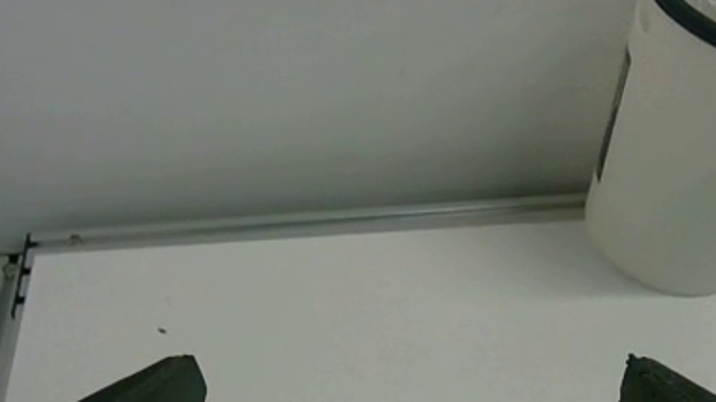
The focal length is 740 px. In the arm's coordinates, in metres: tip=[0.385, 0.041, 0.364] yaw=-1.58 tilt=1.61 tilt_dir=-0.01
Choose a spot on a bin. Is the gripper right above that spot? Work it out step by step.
Bin: at (713, 188)
Going straight down, the gripper lands: below the picture
Error right in the picture: about 0.221 m
Error up in the picture: about 0.317 m
Picture right, in the arm's axes = (cos(yaw), sin(yaw)) = (cos(-1.58), sin(-1.58)) = (-0.009, -1.000)
Picture up, in the arm's axes = (-sin(yaw), cos(yaw)) = (1.000, -0.009)
Move = error right * picture right + error up * picture up = 0.221 * (-0.009, -1.000) + 0.317 * (1.000, -0.009) = (0.315, -0.224) m
Target = tip + move = (0.385, 0.041) + (0.315, -0.224) = (0.700, -0.183) m
Distance to move = sqrt(0.315^2 + (-0.224)^2) = 0.387 m
Lined up (within 0.02 m)? 0.387 >= 0.02, so no
